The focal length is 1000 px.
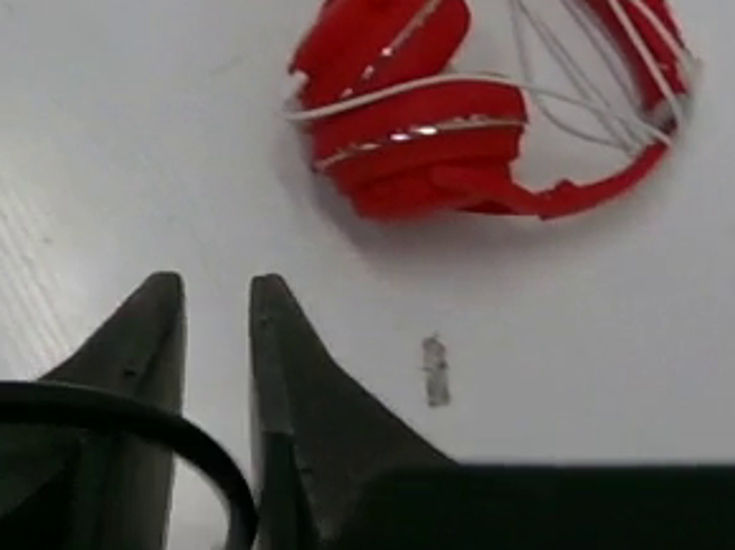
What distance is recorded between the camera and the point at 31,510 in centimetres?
6.4

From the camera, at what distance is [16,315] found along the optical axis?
16.55 inches

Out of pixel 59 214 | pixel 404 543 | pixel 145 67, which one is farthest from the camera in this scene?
pixel 145 67

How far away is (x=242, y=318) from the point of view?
1.443 ft

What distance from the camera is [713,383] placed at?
47.3 centimetres

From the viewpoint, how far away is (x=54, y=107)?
451 millimetres

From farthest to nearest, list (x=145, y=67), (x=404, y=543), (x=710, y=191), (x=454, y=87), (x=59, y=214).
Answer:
(x=710, y=191) → (x=145, y=67) → (x=59, y=214) → (x=454, y=87) → (x=404, y=543)

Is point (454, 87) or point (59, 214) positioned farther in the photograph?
point (59, 214)

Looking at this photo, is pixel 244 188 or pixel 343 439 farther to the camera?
pixel 244 188

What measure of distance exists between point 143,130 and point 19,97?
2.41 inches

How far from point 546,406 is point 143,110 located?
0.23 meters

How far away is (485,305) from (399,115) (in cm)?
10.7

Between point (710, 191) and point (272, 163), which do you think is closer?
point (272, 163)

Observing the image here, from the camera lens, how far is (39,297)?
42.4 centimetres

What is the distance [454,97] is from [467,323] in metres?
0.11

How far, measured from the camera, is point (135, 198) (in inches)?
17.55

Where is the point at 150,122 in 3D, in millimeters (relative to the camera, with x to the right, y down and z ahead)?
(-102, -71, 458)

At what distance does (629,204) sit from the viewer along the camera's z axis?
1.615 feet

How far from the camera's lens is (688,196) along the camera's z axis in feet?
1.64

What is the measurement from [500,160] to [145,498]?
1.085 ft

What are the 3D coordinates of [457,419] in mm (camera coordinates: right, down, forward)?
(38, 61, 445)

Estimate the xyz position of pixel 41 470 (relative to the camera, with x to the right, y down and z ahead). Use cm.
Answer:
(-2.5, 1.5, 7.6)

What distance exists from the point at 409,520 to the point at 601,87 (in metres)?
0.50
